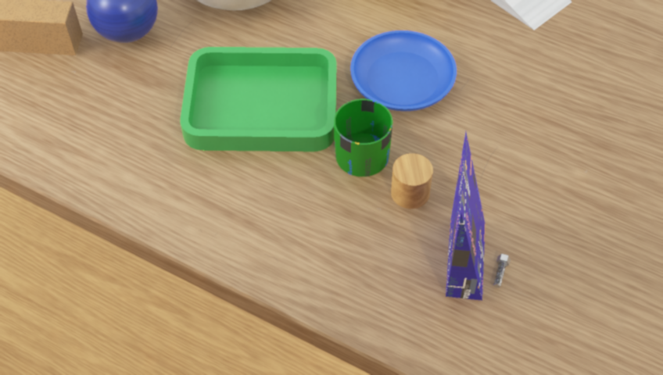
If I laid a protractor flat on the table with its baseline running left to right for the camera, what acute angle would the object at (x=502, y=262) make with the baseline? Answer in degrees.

72 degrees

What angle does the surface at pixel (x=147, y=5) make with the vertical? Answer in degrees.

24 degrees

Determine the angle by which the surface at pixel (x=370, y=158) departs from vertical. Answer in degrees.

1 degree

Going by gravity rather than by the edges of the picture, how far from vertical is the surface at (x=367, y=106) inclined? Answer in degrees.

1 degree

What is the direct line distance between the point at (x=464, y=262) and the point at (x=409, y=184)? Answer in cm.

10 centimeters

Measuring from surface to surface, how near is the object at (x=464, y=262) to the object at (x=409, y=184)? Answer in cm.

3 centimeters

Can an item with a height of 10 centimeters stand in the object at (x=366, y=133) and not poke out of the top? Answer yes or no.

no

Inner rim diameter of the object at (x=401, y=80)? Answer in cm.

9 centimeters

